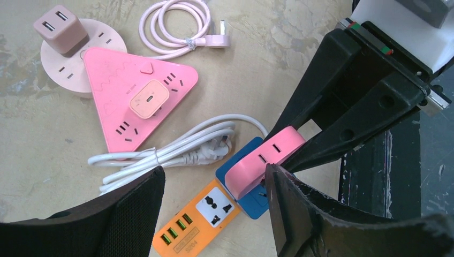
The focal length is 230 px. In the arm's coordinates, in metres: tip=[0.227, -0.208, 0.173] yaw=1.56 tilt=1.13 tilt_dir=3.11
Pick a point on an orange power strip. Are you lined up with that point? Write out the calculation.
Orange power strip: at (196, 225)
Spot straight below the gripper: (218, 177)
Error right in the image ≈ -0.023 m
Error up in the image ≈ -0.048 m
Image right, in the arm's axes = (cos(yaw), sin(yaw)) = (cos(1.56), sin(1.56)) = (0.011, 1.000)
Image up, in the arm's axes = (-sin(yaw), cos(yaw)) = (-1.000, 0.011)
Move = error right × image right + error up × image up = -0.023 × (0.011, 1.000) + (-0.048) × (-1.000, 0.011) = (0.048, -0.024) m
New position = tip + move = (0.227, -0.208) + (0.048, -0.024) = (0.275, -0.232) m
Distance to move = √(0.048² + (-0.024)²) = 0.054 m
Lined up (within 0.02 m)? 0.054 ≥ 0.02, so no
